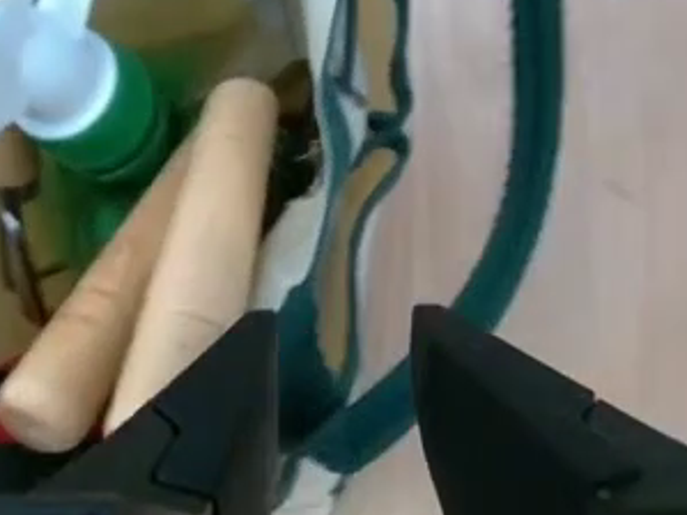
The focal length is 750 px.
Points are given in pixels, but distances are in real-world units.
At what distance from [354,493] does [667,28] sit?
0.623 feet

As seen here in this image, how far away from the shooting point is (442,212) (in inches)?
10.31

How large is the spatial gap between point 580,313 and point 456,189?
57 mm

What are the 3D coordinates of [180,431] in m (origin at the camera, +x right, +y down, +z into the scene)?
(-0.015, 0.016, 0.069)

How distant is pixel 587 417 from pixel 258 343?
0.038m

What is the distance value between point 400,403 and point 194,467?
0.084 m

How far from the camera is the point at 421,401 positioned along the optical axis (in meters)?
0.102

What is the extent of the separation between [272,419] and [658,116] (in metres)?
0.214

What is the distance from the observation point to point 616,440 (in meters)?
0.070

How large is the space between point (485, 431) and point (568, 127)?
201 millimetres

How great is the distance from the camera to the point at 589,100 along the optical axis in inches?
10.31

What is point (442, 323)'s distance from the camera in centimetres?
10.1

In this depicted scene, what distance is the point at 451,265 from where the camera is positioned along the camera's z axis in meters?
0.258

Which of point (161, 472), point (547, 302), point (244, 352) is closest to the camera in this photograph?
point (161, 472)

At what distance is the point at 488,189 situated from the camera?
0.857 feet

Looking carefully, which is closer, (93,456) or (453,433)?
(93,456)

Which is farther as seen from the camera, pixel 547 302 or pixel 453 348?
pixel 547 302

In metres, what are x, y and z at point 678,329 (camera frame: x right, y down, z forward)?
(0.104, 0.022, 0.245)

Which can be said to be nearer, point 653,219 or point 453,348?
point 453,348

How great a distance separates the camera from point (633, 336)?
0.246 meters

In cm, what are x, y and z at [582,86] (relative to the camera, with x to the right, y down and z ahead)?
(8.2, -6.0, 26.3)

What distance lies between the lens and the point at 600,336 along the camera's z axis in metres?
0.248

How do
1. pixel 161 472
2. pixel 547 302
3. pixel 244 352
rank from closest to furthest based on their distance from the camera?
pixel 161 472 → pixel 244 352 → pixel 547 302
